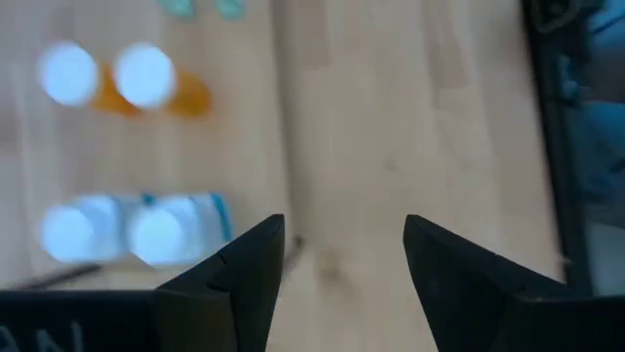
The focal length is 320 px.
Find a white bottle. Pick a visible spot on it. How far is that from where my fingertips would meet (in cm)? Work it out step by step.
Where the fingertips would meet: pixel (344, 234), depth ≈ 11.0 cm
White bottle: pixel (179, 233), depth ≈ 20.9 cm
Ahead = object depth - fingertip depth = 20.9 - 11.0 = 9.9 cm
Right of the fingertips ≈ -10.0 cm
Down from the fingertips ≈ 1.7 cm
Straight-line distance = sqrt(ahead^2 + right^2 + down^2) = sqrt(9.9^2 + (-10.0)^2 + 1.7^2) = 14.2 cm
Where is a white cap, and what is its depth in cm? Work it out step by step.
Position in the image: (68, 66)
Edge pixels: (50, 95), (87, 53)
Apparent span = sqrt((87 - 50)^2 + (95 - 53)^2) = 56 px
Actual span ≈ 4.3 cm
Depth = focal length * actual span / apparent span = 320 * 4.3 / 56 = 24.6 cm
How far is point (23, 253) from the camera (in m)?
0.366
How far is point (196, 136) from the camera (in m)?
0.295
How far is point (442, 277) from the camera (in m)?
0.079
